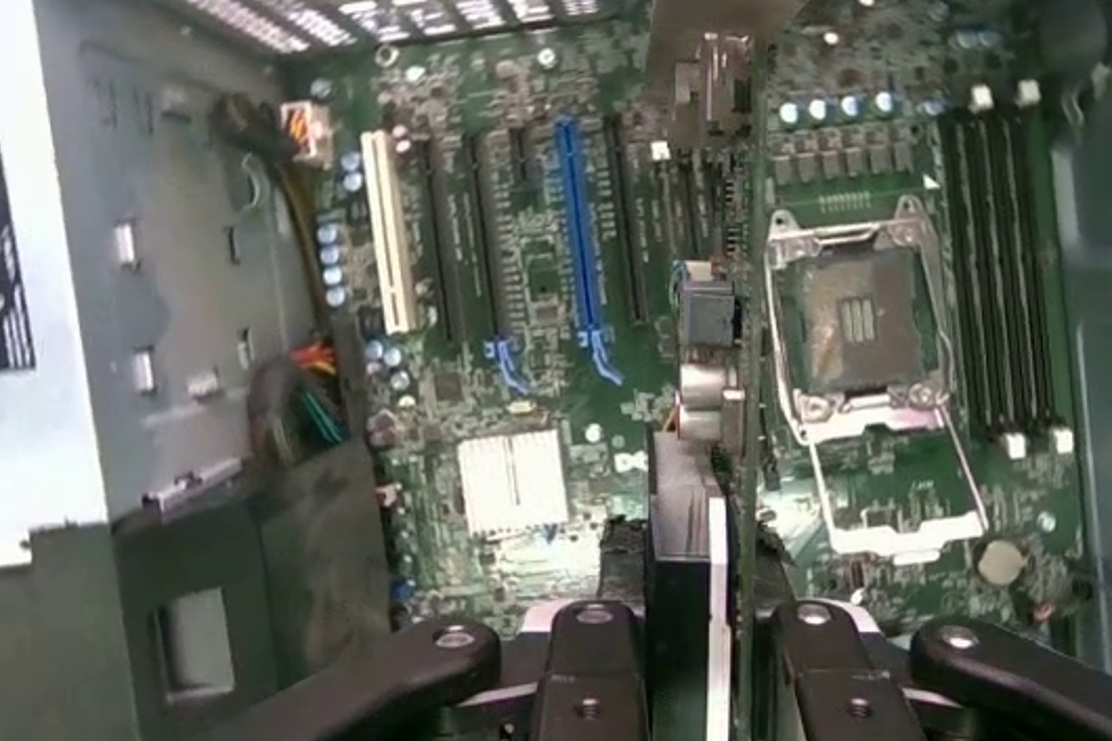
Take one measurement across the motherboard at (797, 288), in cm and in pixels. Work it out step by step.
True size ≈ 30.3 cm
Endpoints: (365, 344), (1053, 256)
Apparent size = √((1053 - 365)² + (344 - 256)²) = 694 px
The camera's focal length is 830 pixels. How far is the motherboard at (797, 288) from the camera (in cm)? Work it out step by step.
Distance from the camera = focal length · true size / apparent size = 830 · 30.3 / 694 = 36.2 cm
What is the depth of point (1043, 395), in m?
0.358
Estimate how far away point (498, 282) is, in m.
0.362
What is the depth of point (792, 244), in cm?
35.7
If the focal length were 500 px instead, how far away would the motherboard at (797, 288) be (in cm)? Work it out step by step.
Distance from the camera = focal length · true size / apparent size = 500 · 30.3 / 694 = 21.8 cm
